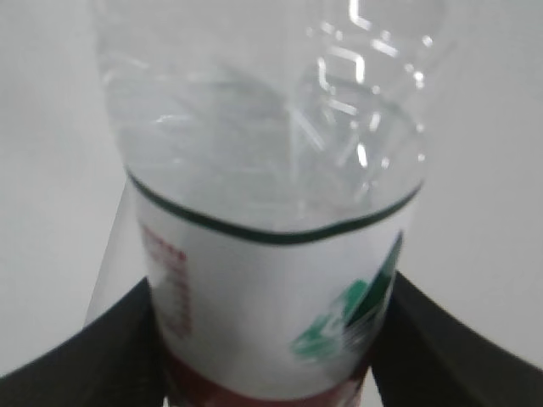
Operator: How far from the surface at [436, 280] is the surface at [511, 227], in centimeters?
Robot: The distance is about 8.7 cm.
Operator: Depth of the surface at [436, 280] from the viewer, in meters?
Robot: Depth: 0.410 m.
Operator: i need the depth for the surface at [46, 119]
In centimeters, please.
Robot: Approximately 39.3 cm.
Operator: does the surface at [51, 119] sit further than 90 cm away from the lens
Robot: Nope.
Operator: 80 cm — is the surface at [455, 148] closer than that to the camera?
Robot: Yep.
